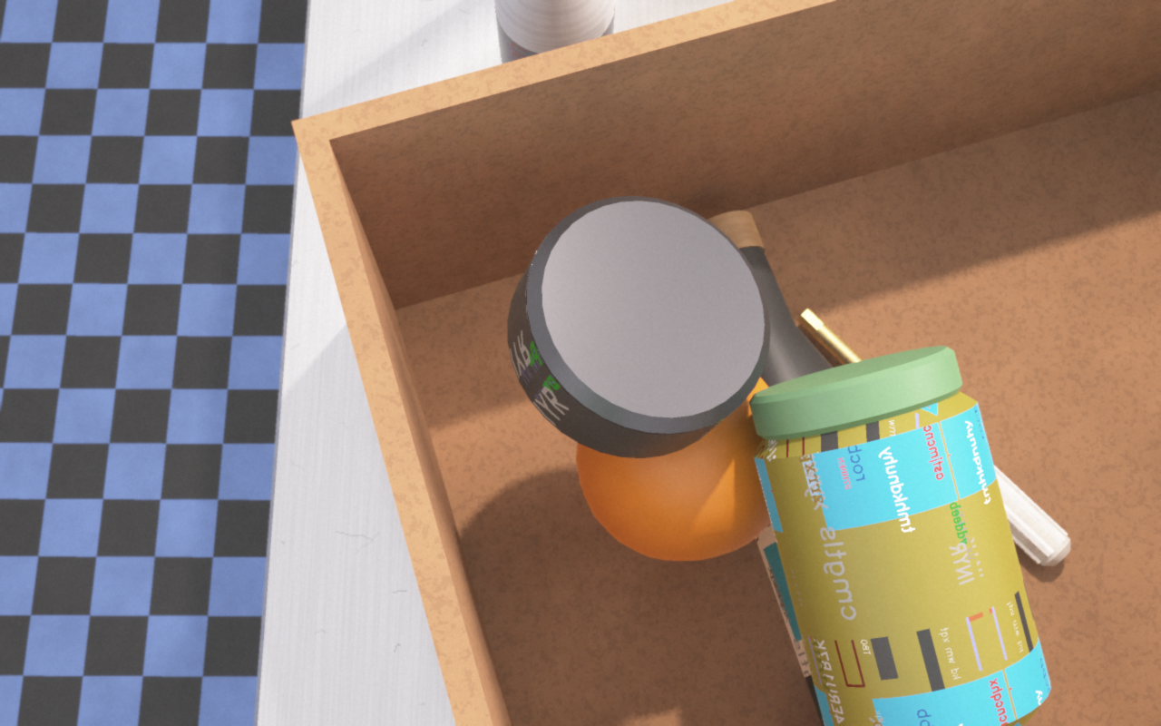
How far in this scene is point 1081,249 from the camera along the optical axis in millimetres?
609

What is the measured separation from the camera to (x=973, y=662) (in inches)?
16.22

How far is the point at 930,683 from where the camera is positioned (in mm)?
412

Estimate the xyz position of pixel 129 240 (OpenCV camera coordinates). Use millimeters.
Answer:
(-479, -130, 1410)

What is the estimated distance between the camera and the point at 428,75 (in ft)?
2.096

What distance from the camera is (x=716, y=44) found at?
0.460 meters

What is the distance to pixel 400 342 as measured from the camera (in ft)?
1.806

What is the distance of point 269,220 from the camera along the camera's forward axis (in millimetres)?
1417

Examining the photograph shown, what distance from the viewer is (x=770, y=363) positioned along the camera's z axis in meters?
0.538

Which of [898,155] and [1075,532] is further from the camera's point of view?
[898,155]

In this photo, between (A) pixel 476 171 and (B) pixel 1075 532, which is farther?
(B) pixel 1075 532

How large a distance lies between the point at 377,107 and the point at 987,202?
0.309 metres

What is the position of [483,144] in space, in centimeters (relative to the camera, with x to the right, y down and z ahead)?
(-3.5, -7.8, 47.7)

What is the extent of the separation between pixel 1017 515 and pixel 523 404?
0.215m

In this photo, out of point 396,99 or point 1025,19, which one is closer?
point 396,99

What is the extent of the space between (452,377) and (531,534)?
0.259 feet

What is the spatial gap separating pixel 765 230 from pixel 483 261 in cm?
13.3
